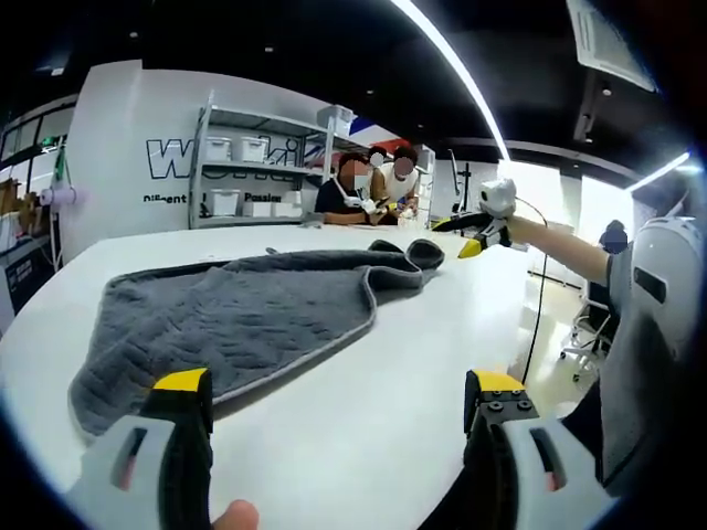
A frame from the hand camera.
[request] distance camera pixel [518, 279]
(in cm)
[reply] 58.7 cm
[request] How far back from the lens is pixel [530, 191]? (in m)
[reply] 4.362 m
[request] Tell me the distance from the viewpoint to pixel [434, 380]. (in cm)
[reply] 18.8 cm
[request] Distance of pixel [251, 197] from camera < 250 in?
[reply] yes
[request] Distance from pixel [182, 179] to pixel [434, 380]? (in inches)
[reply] 126.1 in
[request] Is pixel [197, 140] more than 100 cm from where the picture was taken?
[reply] yes
